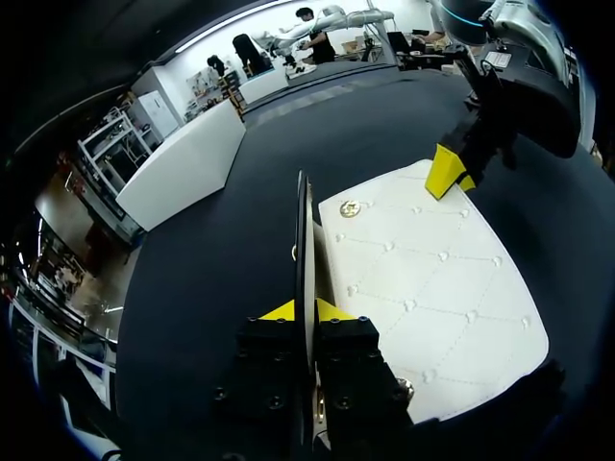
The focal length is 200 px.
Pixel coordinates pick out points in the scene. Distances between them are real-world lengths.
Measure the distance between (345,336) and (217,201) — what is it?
1.274 ft

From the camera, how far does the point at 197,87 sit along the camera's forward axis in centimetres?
361.0

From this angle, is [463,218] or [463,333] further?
[463,218]

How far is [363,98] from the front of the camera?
0.520m

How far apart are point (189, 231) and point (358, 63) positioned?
1.604 m

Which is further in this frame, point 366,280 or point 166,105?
point 166,105

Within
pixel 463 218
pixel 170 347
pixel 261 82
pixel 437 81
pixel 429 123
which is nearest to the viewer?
pixel 463 218

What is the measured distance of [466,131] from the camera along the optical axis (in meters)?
0.111

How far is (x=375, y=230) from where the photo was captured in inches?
6.00

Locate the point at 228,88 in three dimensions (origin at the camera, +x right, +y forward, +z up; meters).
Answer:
(-1.811, 3.599, 3.224)

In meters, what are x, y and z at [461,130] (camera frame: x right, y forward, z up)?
(0.127, 0.116, 0.081)

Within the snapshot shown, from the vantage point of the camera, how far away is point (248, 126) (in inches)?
28.27

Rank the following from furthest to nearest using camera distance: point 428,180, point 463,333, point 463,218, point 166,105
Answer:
point 166,105 > point 428,180 > point 463,218 > point 463,333

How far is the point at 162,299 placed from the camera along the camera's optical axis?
0.875 feet

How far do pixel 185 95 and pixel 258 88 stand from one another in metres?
4.382

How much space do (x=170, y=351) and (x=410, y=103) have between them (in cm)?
71.6

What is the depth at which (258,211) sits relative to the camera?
313 mm

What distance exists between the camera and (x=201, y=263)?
0.286m

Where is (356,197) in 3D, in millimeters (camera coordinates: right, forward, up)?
(46, 186, 30)

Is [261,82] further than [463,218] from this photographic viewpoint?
Yes

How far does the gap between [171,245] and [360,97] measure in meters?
0.665

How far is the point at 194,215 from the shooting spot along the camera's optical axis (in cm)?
39.4

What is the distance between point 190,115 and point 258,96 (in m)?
4.210
